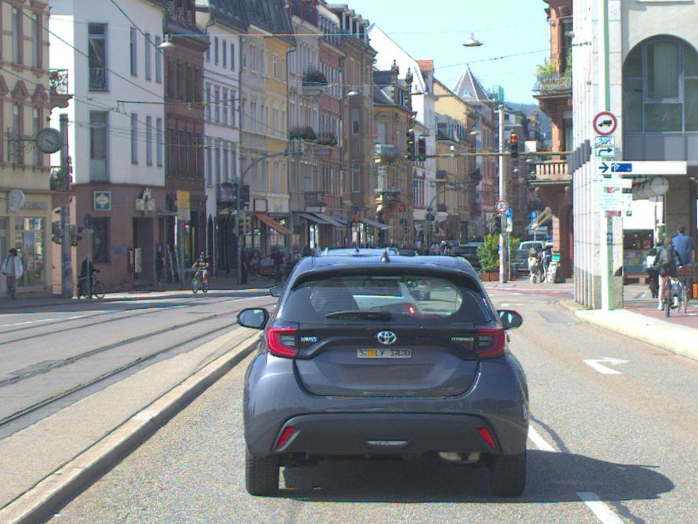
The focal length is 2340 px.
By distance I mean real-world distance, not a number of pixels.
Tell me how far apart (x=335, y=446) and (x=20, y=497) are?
187 centimetres

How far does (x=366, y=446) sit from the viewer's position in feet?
45.5

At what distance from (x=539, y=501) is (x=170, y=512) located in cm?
227

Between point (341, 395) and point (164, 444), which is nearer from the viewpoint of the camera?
point (341, 395)

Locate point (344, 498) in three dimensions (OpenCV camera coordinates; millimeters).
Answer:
(-28, 1442, 14394)

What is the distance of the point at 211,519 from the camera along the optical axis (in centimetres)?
1337

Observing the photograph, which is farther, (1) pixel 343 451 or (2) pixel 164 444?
(2) pixel 164 444

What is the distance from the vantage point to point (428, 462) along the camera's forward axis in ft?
47.7

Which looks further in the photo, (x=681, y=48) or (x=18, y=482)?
(x=681, y=48)

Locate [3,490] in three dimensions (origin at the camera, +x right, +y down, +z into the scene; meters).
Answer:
(-2.09, 1.37, 14.20)

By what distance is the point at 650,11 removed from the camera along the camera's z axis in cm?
5869

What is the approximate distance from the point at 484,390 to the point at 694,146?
45.9 m

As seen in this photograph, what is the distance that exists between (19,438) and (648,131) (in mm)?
42150

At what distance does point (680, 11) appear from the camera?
5867 centimetres

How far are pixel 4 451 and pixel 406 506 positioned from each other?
4.20 metres

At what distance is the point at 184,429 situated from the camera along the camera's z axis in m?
19.8

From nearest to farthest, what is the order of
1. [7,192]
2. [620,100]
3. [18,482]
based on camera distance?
[18,482]
[620,100]
[7,192]

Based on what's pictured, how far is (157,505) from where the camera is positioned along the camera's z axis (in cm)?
1434

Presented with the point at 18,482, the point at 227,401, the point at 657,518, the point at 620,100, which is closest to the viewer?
the point at 657,518

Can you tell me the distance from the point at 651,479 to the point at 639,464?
1.20m

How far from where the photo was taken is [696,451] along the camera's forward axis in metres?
18.3

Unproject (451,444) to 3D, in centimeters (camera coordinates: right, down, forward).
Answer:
(61, 107, 1382)

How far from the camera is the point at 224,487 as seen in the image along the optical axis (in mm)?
15221
